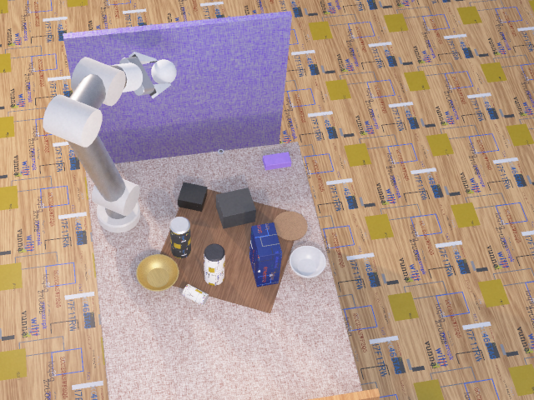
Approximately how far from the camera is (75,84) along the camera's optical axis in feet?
7.25

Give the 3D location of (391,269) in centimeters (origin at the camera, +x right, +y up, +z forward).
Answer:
(47.2, -26.3, 356.3)

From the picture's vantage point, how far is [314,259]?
2543mm

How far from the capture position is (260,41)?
274.0 cm

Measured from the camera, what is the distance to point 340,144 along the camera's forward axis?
3885 millimetres

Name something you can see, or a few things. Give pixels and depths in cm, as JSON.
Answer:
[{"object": "box", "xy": [235, 207], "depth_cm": 255.5}, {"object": "ball", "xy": [163, 72], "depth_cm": 246.4}]

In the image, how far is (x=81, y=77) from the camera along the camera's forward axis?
219.8 cm

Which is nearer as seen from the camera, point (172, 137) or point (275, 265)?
point (275, 265)

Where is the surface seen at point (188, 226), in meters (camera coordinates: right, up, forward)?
(-0.201, -0.068, 2.430)

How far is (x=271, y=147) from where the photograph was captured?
2.76 meters

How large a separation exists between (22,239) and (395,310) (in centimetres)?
142.2

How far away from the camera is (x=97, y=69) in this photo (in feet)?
7.21

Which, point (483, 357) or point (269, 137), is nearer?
point (269, 137)

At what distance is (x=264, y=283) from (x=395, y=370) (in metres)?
1.04

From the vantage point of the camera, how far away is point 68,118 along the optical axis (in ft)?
6.68

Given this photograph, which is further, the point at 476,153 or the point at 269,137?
the point at 476,153

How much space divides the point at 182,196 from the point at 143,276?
259mm

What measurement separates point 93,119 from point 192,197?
0.59 meters
